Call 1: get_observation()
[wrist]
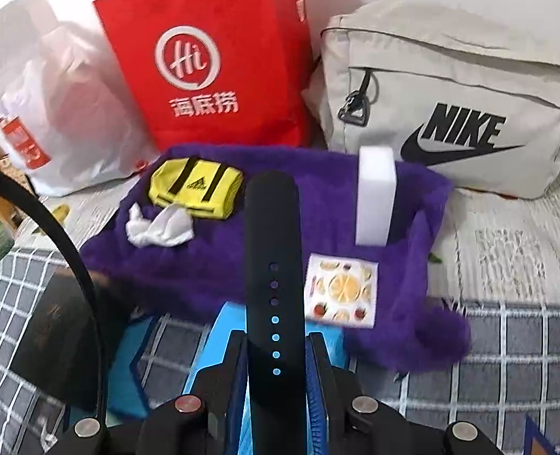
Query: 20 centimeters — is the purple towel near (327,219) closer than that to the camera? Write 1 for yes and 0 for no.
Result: 0
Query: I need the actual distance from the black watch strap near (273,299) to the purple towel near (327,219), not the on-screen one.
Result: 22.7 centimeters
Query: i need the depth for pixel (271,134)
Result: 39.3 centimeters
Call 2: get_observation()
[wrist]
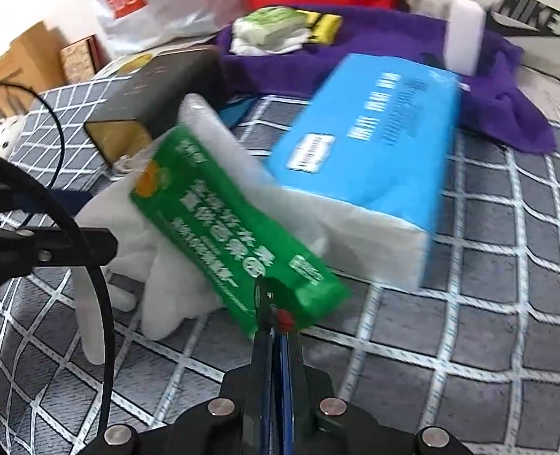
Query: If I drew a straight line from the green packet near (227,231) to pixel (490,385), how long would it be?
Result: 15.1 centimeters
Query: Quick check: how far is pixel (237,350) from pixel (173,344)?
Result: 3.8 centimeters
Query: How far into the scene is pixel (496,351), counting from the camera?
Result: 13.0 centimeters
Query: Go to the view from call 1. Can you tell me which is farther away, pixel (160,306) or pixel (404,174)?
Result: pixel (404,174)
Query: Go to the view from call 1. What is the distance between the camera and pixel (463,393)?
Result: 19.8 centimeters
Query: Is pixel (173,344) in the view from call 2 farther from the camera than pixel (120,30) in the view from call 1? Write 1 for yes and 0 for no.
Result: 0
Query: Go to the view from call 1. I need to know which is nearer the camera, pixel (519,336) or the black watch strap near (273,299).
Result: the black watch strap near (273,299)
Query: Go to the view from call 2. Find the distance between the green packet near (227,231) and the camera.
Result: 15.7 centimeters
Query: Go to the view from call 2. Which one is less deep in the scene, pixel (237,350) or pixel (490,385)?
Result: pixel (490,385)
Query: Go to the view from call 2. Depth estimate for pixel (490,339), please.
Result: 13.5 centimeters
